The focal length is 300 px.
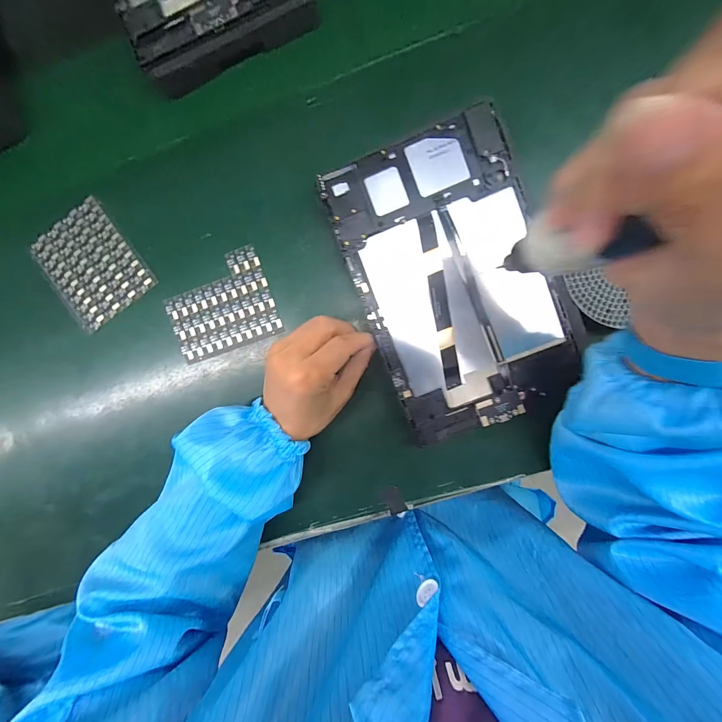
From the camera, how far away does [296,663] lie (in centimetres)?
20.4

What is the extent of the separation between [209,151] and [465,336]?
289 mm

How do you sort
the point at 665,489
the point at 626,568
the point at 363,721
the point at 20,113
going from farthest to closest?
the point at 20,113 → the point at 626,568 → the point at 665,489 → the point at 363,721

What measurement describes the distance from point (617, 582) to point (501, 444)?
131 millimetres

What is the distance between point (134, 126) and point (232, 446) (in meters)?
0.299

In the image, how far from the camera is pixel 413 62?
0.869 feet

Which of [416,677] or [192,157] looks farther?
[192,157]

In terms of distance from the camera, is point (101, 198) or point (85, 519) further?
point (85, 519)

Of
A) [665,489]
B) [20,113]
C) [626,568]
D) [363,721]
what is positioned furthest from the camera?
[20,113]

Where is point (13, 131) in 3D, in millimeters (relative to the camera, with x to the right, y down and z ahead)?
(-319, -211, 278)

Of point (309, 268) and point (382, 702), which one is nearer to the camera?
point (382, 702)

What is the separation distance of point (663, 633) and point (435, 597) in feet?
0.428

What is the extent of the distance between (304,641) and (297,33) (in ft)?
1.611

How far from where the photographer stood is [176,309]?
0.930ft

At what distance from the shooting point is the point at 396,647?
0.590 feet

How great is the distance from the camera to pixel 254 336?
28.4 cm

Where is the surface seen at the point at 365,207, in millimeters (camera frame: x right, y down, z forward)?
(4, -125, 246)

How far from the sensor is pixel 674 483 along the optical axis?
0.600 feet

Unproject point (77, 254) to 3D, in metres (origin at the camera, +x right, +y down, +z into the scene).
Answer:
(-0.265, -0.100, 0.284)

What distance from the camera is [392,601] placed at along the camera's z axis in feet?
0.747

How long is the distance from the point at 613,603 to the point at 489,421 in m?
0.136

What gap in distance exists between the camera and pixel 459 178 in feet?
0.788

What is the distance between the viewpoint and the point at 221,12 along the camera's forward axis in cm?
24.5
